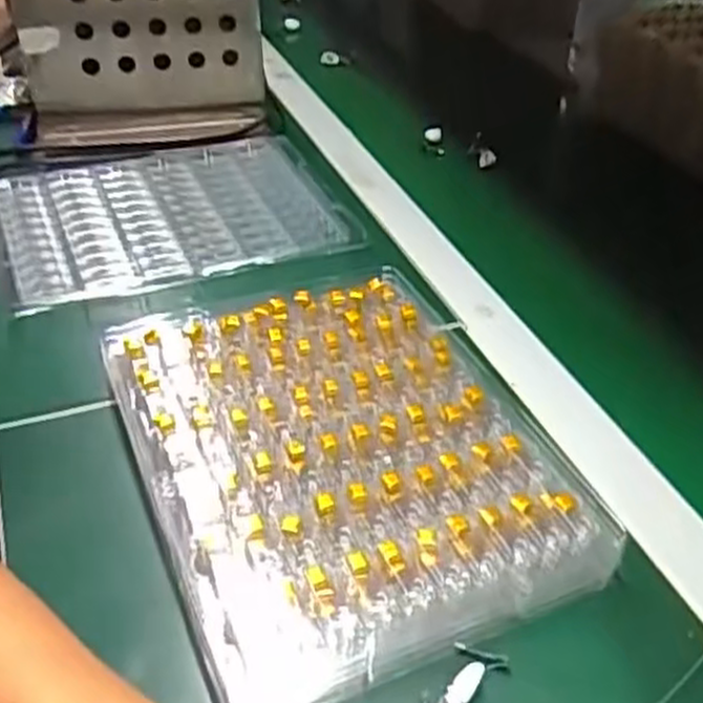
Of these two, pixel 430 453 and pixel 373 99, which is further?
pixel 373 99

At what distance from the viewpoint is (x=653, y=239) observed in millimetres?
804

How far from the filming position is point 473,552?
387 millimetres

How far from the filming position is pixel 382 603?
1.206ft

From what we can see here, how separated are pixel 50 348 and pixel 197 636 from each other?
0.864ft

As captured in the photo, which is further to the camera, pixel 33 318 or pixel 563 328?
pixel 563 328

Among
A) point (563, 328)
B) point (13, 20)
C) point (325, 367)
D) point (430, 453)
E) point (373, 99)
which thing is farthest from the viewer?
point (373, 99)

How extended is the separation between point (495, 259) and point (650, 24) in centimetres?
27.8

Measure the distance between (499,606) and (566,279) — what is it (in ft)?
1.730

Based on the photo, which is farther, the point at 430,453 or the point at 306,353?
the point at 306,353

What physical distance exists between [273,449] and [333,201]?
296 mm

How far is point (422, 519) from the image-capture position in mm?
404

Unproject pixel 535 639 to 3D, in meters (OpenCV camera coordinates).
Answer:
(0.083, 0.130, 0.375)

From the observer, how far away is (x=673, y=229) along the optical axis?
79.4cm

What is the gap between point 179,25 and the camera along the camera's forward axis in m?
0.760

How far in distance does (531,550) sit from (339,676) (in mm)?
106

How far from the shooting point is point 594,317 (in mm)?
854

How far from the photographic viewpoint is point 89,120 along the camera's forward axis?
0.793 m

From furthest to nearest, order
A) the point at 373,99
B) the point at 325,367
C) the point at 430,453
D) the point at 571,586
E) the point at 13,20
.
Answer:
the point at 373,99 > the point at 13,20 > the point at 325,367 > the point at 430,453 > the point at 571,586

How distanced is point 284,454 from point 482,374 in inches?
5.24

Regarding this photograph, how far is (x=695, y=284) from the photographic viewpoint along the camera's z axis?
2.658ft

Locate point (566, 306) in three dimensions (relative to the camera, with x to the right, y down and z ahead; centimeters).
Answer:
(22.1, -4.6, 85.9)

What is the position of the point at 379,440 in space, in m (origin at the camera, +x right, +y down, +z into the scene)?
(0.015, 0.047, 0.449)
